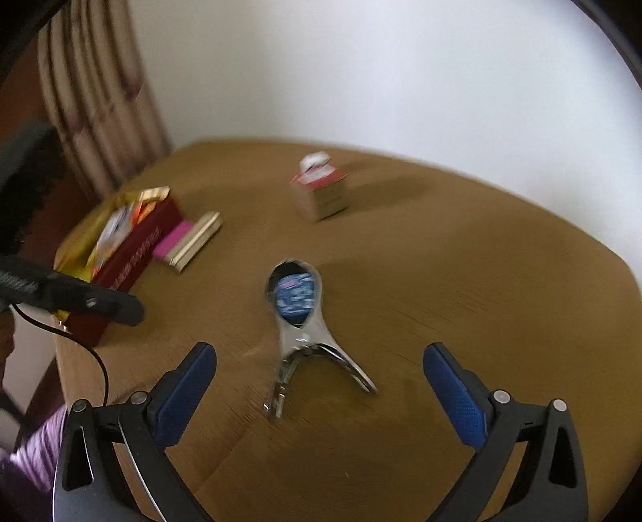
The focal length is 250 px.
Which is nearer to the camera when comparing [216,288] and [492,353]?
[492,353]

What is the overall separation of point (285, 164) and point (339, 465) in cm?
39.5

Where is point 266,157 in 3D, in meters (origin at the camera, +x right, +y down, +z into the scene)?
(-0.095, -0.201, 0.399)

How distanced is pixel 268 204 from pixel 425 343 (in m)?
0.240

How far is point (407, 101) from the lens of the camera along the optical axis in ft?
0.973

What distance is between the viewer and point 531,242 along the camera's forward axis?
201mm

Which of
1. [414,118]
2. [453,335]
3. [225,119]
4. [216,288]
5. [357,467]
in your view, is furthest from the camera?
[225,119]

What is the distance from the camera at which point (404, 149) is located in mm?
357

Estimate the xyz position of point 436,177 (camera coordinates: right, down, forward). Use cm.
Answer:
(16.5, -13.1, 30.4)

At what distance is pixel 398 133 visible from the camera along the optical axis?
345 millimetres

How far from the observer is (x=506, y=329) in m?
0.148

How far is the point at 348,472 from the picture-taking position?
0.351 feet

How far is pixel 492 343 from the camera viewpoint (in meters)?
0.144

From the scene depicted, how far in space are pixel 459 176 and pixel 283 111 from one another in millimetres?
384

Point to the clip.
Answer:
[299, 305]

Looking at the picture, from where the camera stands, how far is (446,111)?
0.268 meters

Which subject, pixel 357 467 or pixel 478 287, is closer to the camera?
pixel 357 467

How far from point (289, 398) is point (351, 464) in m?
0.059
